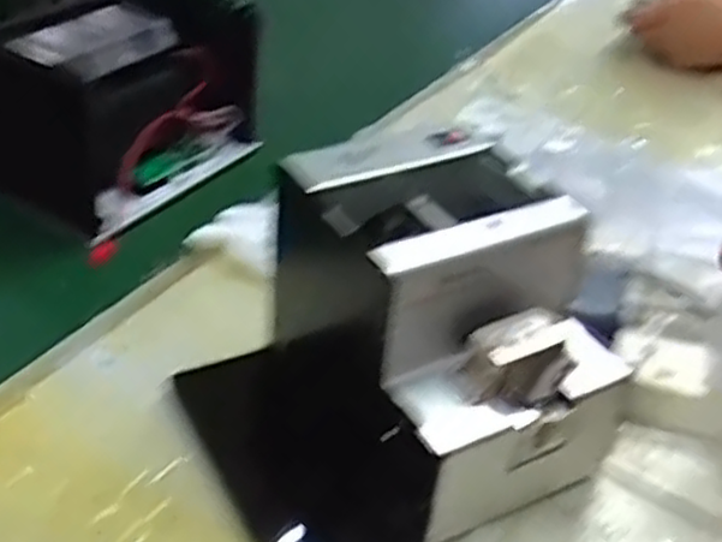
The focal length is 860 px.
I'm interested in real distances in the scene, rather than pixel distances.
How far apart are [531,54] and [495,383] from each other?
629 mm

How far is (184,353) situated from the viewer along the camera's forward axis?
1.727 ft

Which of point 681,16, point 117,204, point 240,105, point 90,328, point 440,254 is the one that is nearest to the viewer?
point 440,254

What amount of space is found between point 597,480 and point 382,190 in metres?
0.206

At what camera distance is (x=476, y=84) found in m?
0.900

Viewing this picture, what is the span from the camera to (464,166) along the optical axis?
51.0 centimetres

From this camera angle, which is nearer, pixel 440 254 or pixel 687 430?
pixel 440 254

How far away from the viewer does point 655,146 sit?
2.776 ft

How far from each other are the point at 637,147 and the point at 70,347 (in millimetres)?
576

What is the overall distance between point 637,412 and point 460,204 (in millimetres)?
167

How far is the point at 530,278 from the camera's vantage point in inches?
18.00

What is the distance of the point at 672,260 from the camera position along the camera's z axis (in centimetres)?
66.2

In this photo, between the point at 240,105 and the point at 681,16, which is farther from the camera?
the point at 681,16

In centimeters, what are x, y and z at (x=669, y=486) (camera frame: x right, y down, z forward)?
(17.2, 12.1, 48.6)

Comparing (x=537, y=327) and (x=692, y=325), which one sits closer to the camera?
(x=537, y=327)

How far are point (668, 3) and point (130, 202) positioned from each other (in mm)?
617

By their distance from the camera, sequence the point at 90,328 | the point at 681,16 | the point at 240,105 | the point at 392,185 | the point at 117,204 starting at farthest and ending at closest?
1. the point at 681,16
2. the point at 240,105
3. the point at 117,204
4. the point at 90,328
5. the point at 392,185

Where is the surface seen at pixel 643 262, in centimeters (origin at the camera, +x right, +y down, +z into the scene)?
(21.5, -0.6, 67.0)

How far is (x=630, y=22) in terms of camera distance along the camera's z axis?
98.7 centimetres

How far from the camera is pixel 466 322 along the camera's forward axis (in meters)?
0.451

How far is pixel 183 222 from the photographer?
1.793 metres

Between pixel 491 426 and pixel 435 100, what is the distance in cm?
54.4

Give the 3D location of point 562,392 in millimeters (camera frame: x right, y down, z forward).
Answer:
(102, 62, 439)
